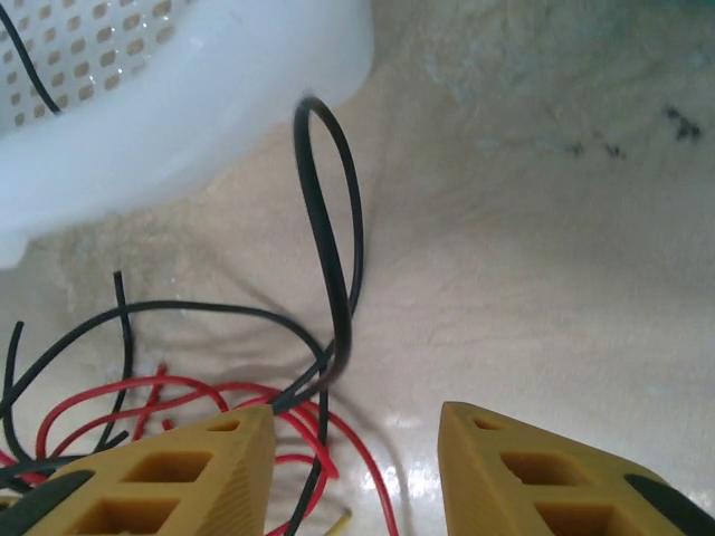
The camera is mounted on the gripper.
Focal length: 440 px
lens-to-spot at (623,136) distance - 4.7 inches.
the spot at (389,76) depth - 5.6 inches.
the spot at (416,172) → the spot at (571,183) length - 1.8 inches.
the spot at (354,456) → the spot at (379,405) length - 0.9 inches.
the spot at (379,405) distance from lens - 6.1 inches.
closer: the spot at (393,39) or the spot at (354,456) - The spot at (393,39).
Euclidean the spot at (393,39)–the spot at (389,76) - 0.4 inches.
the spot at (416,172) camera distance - 5.6 inches.
